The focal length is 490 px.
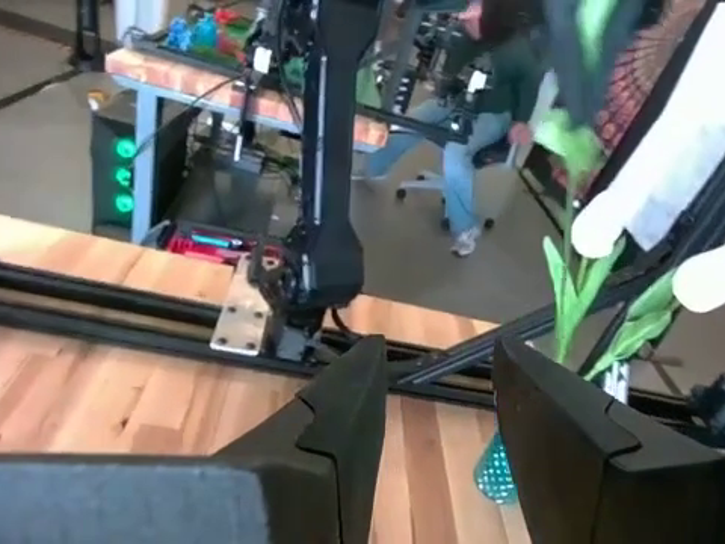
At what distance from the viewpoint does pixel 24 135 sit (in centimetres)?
263.3

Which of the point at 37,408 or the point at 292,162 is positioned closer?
the point at 37,408

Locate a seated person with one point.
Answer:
[481, 123]

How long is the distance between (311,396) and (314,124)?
40.4cm

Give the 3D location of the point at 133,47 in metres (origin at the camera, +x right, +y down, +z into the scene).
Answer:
(-0.651, -0.642, 1.450)

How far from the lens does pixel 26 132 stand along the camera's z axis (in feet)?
8.751

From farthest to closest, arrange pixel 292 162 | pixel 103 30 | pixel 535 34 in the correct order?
pixel 103 30, pixel 292 162, pixel 535 34

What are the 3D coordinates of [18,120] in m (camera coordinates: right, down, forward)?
(-1.819, -0.807, 2.734)

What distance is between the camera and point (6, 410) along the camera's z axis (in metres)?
0.437

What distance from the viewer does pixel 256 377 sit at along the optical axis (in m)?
0.539

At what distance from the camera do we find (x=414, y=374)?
0.564 metres

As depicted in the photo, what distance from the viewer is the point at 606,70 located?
0.210m

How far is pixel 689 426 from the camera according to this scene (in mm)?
637

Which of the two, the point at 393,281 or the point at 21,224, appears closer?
the point at 21,224

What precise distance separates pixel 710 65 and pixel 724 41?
11.2 centimetres

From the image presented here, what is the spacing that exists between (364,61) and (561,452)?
0.435 metres

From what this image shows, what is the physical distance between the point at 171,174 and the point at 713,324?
329.7cm

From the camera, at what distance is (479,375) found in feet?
1.995
